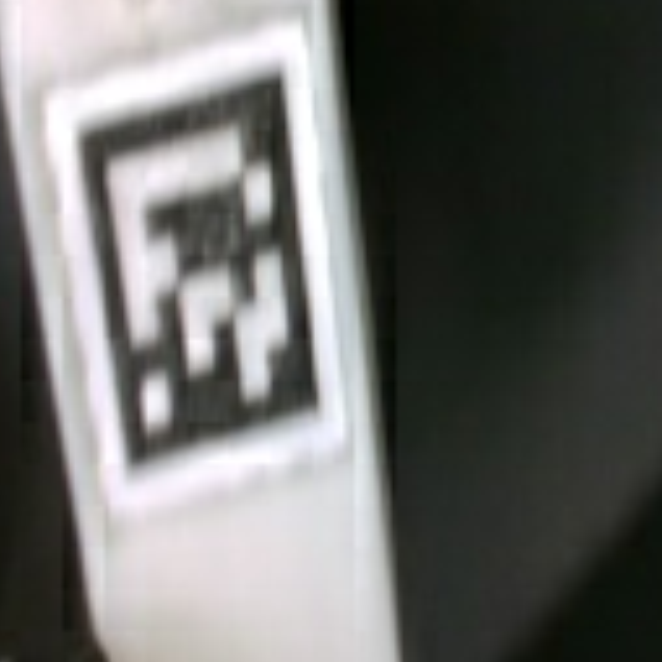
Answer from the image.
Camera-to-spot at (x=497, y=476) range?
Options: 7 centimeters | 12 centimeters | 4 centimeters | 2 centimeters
12 centimeters
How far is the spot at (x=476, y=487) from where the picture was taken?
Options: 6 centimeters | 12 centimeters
12 centimeters
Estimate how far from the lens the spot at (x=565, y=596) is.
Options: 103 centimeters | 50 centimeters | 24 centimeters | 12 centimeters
12 centimeters
